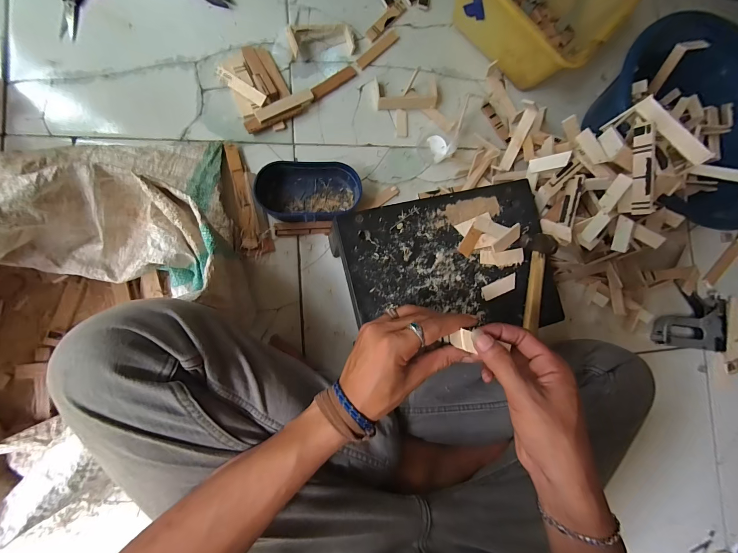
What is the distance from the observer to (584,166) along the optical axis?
43.8cm

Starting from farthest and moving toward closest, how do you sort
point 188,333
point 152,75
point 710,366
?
point 710,366, point 152,75, point 188,333

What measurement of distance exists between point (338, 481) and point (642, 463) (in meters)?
0.684

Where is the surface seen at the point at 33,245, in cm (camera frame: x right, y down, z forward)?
(-39.0, -3.6, 36.5)

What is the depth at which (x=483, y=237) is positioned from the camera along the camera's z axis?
415 mm

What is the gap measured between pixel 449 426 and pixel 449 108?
53.0 centimetres

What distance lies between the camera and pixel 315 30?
1.722 feet

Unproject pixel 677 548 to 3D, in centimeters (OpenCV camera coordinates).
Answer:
(59.6, 52.5, 60.7)

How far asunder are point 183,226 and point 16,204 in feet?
0.439

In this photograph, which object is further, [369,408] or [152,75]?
[152,75]

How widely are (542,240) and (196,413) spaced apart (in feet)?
1.425

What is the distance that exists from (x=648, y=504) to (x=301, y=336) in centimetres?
77.5

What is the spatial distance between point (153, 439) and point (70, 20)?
0.611 meters

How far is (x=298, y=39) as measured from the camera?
530mm

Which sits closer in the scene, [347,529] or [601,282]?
[347,529]

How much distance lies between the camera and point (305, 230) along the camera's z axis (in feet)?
1.651

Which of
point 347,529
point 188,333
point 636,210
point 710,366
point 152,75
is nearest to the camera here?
point 188,333

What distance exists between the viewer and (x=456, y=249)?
40.7 centimetres

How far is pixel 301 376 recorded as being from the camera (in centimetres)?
36.6

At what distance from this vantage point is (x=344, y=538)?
338mm

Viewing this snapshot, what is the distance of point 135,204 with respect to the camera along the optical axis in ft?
1.190

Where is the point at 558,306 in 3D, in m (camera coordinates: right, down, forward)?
(0.260, 0.041, 0.430)
